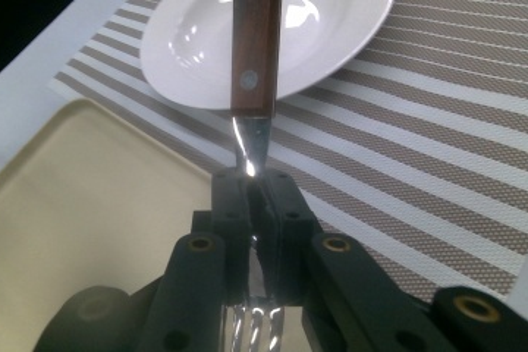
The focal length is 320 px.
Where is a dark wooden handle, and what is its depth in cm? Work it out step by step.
Location: (261, 33)
Edge pixels: (232, 57), (277, 59)
Apparent span = sqrt((277 - 232)**2 + (59 - 57)**2) = 45 px
Actual span ~ 1.1 cm
Distance = focal length * actual span / apparent span = 320 * 1.1 / 45 = 7.8 cm
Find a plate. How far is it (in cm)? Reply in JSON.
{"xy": [330, 27], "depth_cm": 24.5}
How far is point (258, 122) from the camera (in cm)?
8.0
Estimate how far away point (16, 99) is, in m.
0.399
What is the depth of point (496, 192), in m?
0.168
